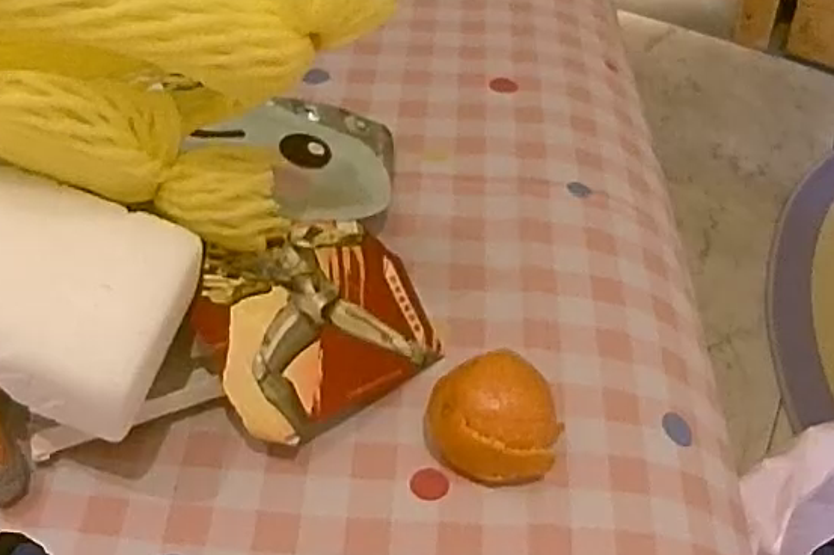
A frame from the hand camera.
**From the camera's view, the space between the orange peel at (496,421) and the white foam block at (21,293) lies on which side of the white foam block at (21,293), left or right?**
Right

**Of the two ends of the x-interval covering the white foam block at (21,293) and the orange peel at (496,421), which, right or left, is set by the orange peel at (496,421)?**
Right

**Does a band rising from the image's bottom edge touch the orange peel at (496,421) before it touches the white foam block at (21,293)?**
Yes

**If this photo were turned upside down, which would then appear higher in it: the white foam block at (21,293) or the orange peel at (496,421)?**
The orange peel

